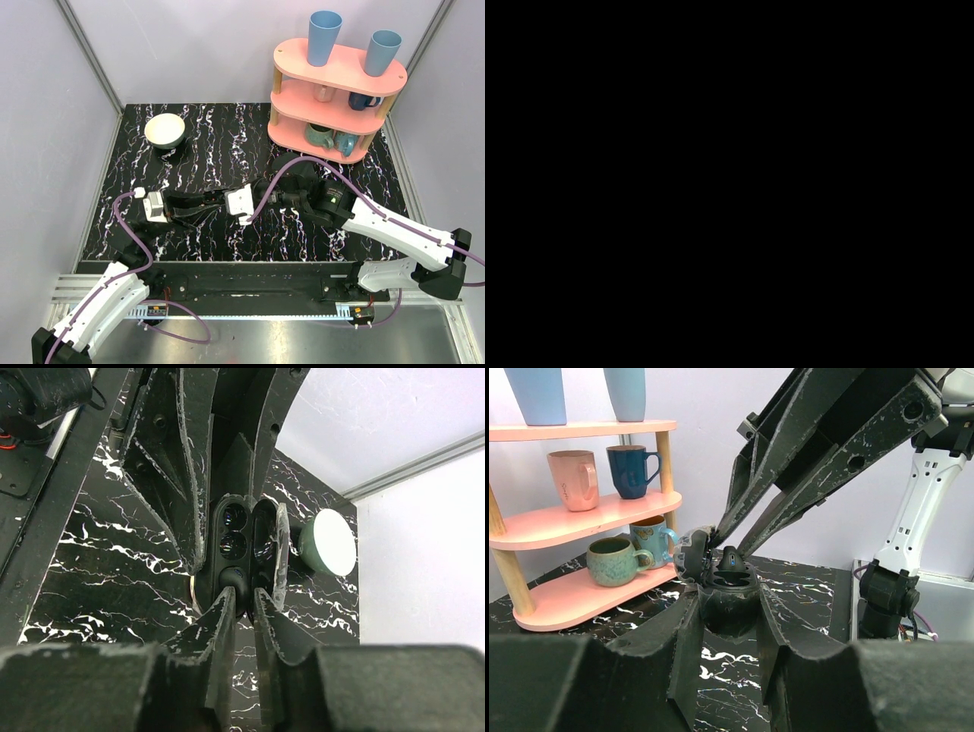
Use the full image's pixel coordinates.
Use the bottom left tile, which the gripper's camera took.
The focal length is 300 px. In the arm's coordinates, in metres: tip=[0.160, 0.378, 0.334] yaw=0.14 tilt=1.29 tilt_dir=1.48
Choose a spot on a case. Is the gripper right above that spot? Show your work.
Case: pixel (233, 538)
Going straight down, the gripper lands at: (241, 592)
Offset right in the image ≈ -0.006 m
Offset up in the image ≈ 0.026 m
Image right, in the arm's axes = (cos(yaw), sin(yaw)) = (cos(0.14), sin(0.14)) = (0.990, 0.140)
Image up, in the arm's axes = (-sin(yaw), cos(yaw)) = (-0.140, 0.990)
Move = offset right * image right + offset up * image up = -0.006 * (0.990, 0.140) + 0.026 * (-0.140, 0.990) = (-0.010, 0.025) m
Target = tip + move = (0.160, 0.378) + (-0.010, 0.025) = (0.150, 0.403) m
Length of the move = sqrt((-0.010)^2 + 0.025^2) = 0.027 m
Lined up (within 0.02 m)? 0.027 >= 0.02, so no
